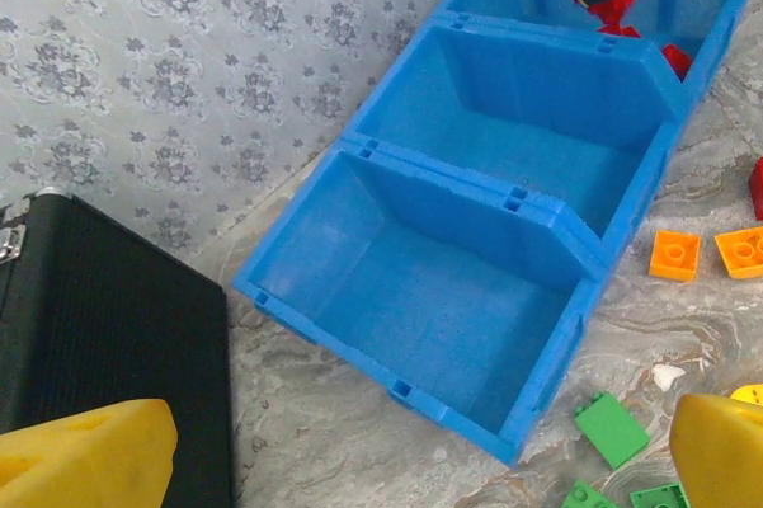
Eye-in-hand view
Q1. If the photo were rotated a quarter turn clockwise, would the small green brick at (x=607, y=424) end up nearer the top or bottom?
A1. bottom

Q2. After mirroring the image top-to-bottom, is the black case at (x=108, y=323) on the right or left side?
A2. left

